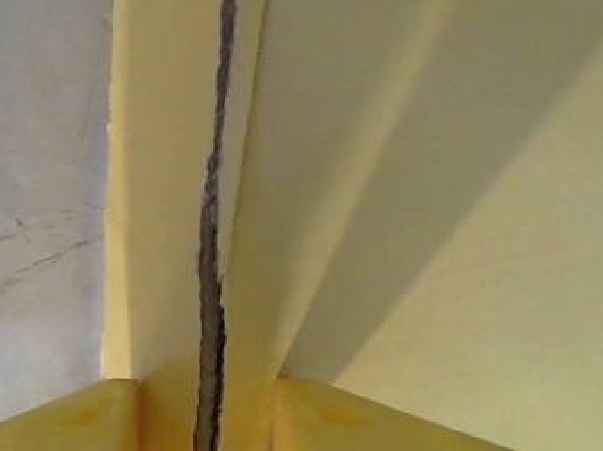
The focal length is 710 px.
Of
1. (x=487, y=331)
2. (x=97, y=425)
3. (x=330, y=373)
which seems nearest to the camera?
(x=97, y=425)

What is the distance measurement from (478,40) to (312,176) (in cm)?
3.4

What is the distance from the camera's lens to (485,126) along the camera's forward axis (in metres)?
0.117

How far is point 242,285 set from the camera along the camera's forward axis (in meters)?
0.099

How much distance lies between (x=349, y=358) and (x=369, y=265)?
0.015m

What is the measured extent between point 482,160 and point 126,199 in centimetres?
5.9

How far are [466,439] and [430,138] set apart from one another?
50 millimetres

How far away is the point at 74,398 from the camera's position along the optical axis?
8.2 centimetres

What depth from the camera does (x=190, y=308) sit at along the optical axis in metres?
0.093

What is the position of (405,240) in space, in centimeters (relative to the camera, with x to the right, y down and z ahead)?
(1.6, 0.2, 11.7)

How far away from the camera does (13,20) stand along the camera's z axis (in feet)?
0.261

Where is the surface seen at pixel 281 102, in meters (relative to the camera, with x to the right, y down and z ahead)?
(-0.003, -0.017, 0.097)

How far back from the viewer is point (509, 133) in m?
0.120

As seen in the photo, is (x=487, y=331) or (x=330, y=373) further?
(x=487, y=331)

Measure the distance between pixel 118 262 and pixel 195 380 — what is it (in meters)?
0.020

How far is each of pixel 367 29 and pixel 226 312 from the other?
0.144 ft

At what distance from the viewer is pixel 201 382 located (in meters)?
0.093

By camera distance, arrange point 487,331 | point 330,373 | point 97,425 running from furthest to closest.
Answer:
point 487,331 > point 330,373 > point 97,425

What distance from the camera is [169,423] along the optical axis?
94 mm

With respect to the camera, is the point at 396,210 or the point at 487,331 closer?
the point at 396,210

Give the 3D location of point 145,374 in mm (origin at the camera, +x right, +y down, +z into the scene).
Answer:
(-21, 20, 94)

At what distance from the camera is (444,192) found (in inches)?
4.65

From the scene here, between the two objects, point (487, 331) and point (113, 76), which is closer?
point (113, 76)
